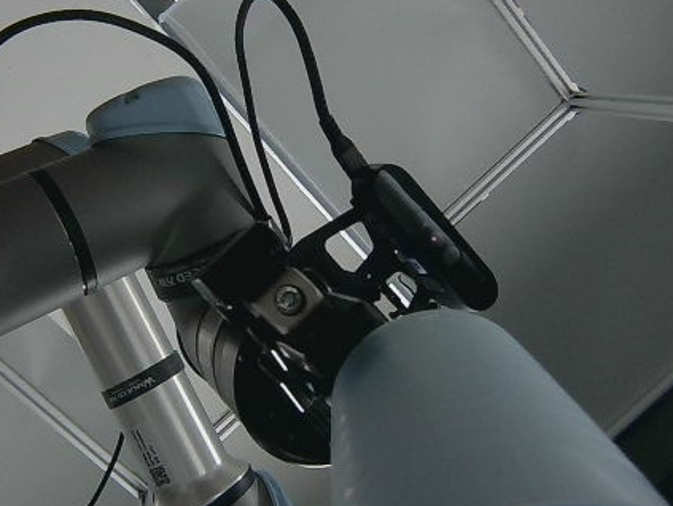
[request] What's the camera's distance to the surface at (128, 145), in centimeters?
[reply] Around 41.8 cm.
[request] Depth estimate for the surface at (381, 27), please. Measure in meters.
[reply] 2.609 m, roughly.
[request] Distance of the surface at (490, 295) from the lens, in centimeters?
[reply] Roughly 36.5 cm from the viewpoint.
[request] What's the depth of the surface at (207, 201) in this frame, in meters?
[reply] It's 0.424 m away.
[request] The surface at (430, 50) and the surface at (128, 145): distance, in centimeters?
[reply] roughly 240.2 cm
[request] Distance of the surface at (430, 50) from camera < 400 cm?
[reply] yes
